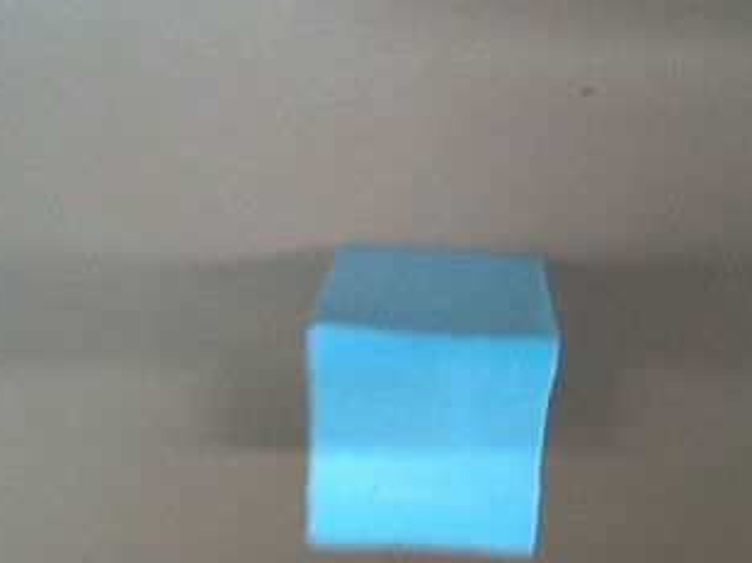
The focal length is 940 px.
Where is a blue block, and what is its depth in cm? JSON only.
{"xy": [433, 406], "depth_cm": 22.5}
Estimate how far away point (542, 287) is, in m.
0.250
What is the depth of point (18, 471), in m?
0.288
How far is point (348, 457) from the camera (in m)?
0.229
